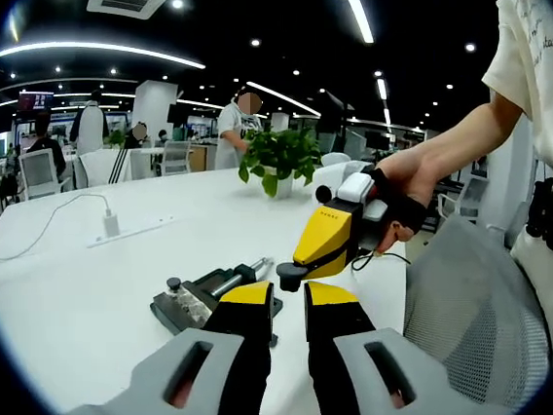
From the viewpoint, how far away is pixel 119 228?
1.271 feet

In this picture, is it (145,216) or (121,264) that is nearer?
(121,264)

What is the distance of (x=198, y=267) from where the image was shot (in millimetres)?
352

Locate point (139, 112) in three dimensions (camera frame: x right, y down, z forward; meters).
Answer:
(-3.556, -2.352, 4.015)

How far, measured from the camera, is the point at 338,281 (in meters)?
0.352

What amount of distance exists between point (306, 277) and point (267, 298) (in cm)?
3.9

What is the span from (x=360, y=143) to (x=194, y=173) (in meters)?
4.830

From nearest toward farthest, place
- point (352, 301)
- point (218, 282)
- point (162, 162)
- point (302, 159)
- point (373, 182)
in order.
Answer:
point (352, 301), point (373, 182), point (218, 282), point (302, 159), point (162, 162)

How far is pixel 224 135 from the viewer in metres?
1.632

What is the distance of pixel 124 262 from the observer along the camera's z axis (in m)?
0.310

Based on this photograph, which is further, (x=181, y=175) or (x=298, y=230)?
(x=181, y=175)

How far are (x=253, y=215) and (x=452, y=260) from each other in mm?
540

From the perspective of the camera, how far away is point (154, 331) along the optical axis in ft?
0.640

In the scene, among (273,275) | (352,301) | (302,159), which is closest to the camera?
(352,301)

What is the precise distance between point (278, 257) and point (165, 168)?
10.242ft

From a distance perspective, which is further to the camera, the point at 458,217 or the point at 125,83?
the point at 125,83

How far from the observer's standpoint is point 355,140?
194.68 inches

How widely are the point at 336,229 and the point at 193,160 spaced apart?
16.499ft

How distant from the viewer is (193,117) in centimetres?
534.1

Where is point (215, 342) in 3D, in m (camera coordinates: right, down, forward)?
(-0.021, 0.047, 0.058)

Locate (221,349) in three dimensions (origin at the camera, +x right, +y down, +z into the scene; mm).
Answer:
(-19, 47, 55)

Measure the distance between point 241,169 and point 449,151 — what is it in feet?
2.309

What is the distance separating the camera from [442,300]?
21.2cm
